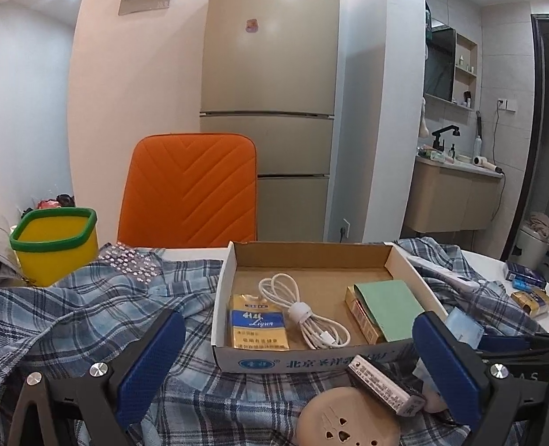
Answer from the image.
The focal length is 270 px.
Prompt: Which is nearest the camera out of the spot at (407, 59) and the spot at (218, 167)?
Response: the spot at (218, 167)

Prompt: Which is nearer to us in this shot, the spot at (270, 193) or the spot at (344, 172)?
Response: the spot at (270, 193)

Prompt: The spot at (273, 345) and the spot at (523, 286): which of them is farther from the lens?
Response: the spot at (523, 286)

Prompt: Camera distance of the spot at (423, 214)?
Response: 133 centimetres

